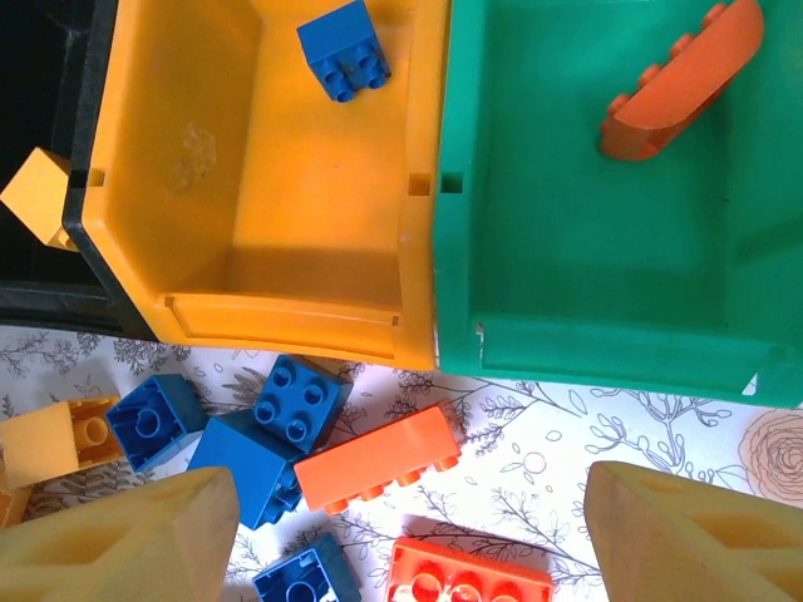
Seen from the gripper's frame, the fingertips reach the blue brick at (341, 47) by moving 2.7 cm left, 8.2 cm up and 16.1 cm forward.
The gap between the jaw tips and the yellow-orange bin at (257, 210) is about 18.0 cm.
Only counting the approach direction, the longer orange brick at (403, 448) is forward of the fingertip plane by 7.4 cm.
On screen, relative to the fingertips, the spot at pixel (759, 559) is lower.
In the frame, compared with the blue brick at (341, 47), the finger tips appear lower.
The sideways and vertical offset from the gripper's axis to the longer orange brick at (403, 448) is 0.1 cm left and 5.7 cm down.
